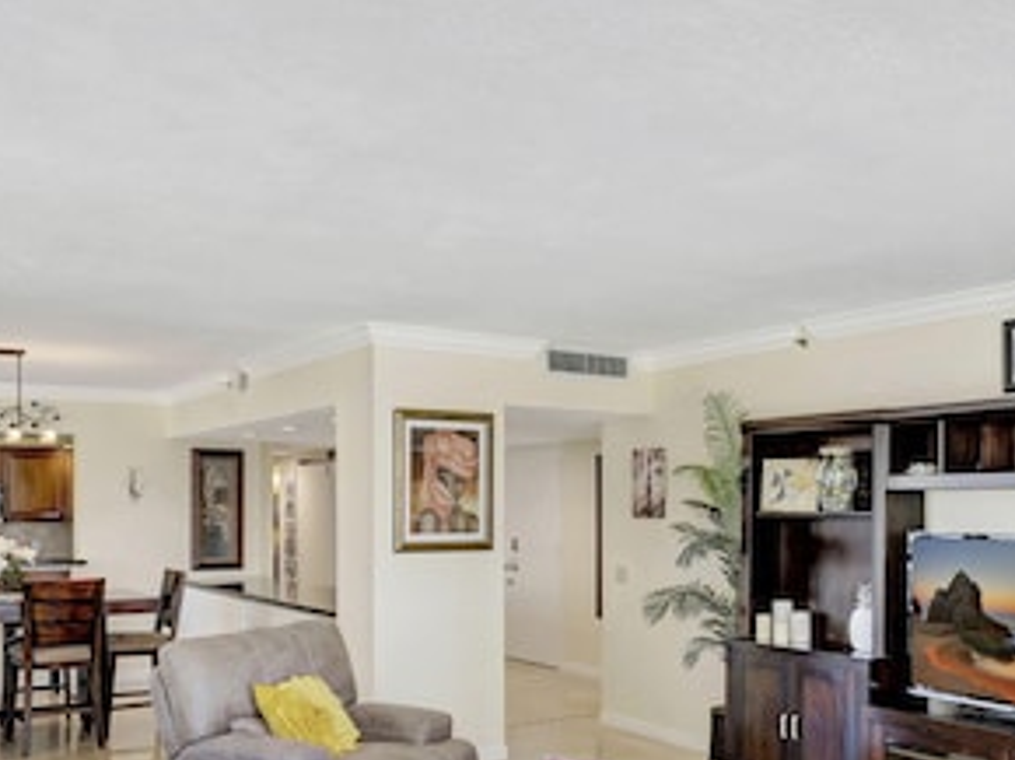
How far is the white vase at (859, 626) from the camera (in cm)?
532.0
